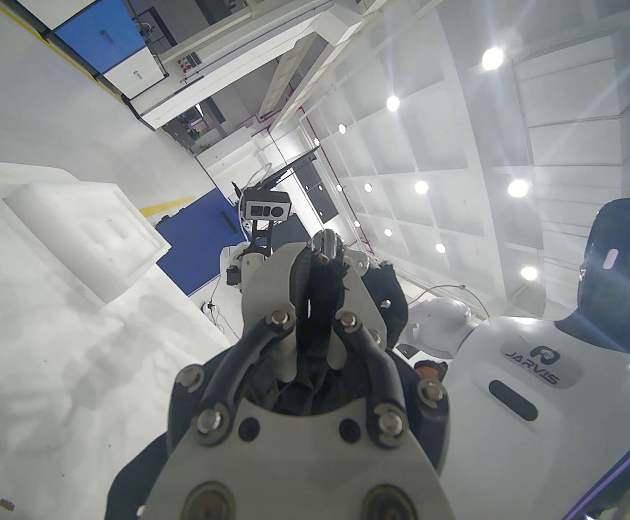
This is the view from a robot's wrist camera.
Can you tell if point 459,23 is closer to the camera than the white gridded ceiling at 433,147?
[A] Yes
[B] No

A

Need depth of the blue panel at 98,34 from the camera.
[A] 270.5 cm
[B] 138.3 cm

A

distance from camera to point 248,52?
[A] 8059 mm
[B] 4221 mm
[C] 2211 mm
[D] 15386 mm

B

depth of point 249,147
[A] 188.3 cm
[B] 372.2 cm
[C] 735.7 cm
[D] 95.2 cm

C

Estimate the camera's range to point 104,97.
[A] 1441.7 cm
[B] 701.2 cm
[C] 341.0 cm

C

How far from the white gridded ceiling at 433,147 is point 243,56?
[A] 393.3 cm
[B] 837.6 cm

A

